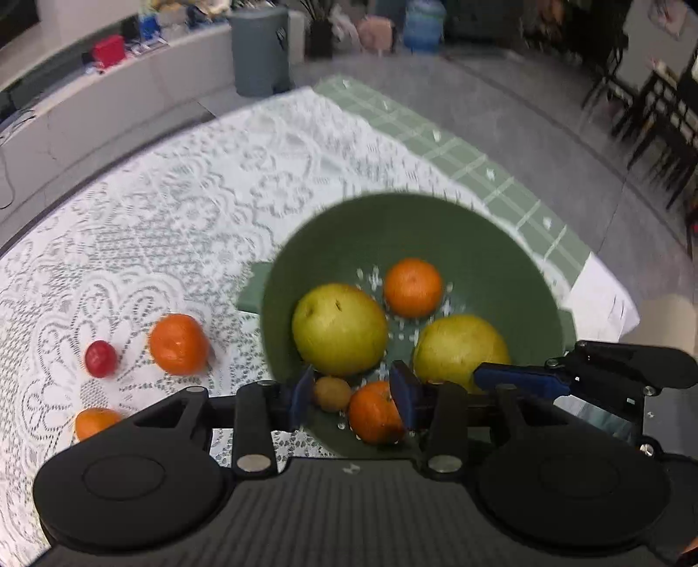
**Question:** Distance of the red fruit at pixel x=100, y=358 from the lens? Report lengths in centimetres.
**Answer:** 20.2 cm

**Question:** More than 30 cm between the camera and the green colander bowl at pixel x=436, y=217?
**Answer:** no

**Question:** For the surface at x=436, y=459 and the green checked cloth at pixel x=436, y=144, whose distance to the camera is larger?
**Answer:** the green checked cloth at pixel x=436, y=144

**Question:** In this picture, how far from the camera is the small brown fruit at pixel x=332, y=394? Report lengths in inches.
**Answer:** 8.1 in

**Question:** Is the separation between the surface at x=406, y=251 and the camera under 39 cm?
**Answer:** yes

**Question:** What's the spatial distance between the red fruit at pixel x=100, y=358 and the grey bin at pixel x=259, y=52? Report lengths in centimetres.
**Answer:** 133.2 cm

